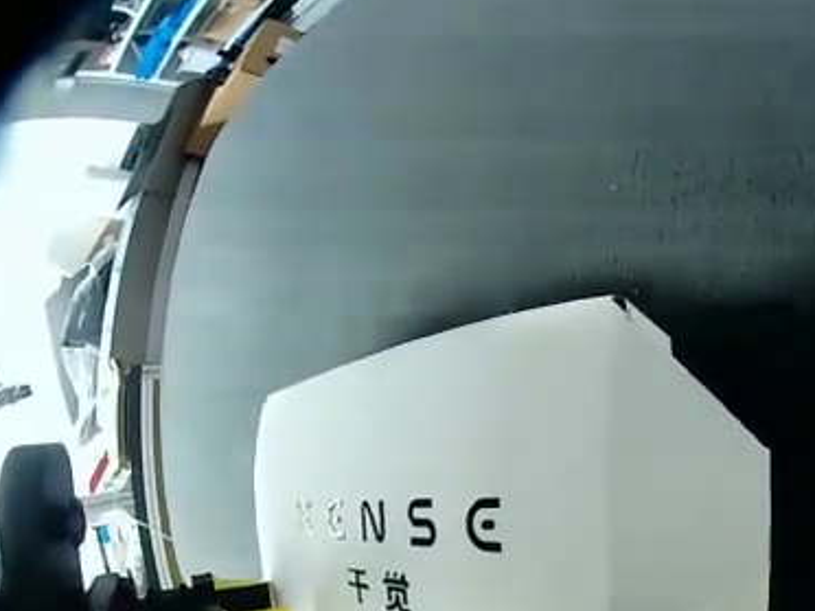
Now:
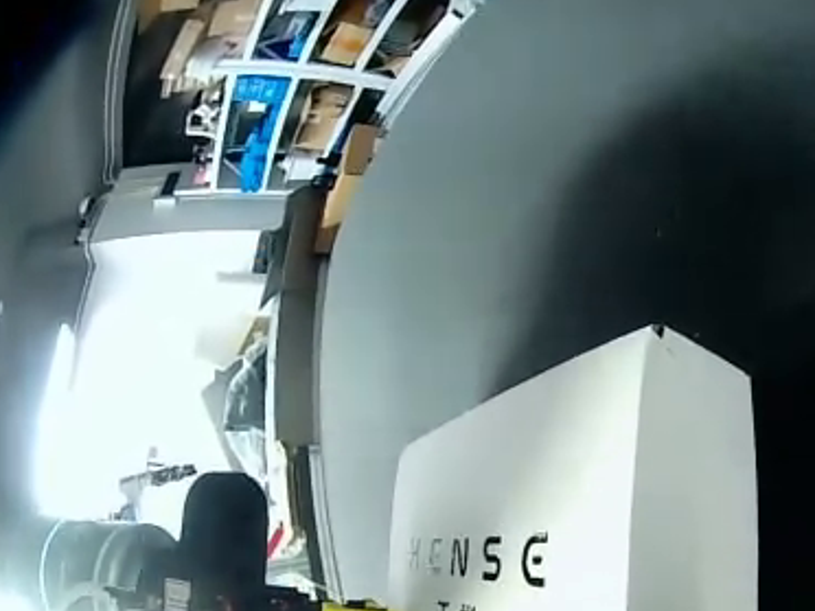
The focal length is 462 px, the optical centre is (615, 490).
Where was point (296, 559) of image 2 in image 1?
[121, 493]
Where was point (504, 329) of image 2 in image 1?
[412, 265]
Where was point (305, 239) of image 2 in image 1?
[179, 137]
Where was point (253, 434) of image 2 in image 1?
[87, 351]
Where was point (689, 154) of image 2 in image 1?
[667, 140]
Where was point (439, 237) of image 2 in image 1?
[348, 154]
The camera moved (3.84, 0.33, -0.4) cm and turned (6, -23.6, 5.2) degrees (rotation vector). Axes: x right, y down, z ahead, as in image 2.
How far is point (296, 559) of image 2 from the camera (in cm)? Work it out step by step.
Same point in image 1: (121, 493)
Lens distortion: too large to triangulate
Depth by eye ≈ 112.4 cm
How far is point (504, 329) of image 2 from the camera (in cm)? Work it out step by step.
Same point in image 1: (412, 265)
Lens distortion: too large to triangulate
Depth by eye ≈ 23.4 cm
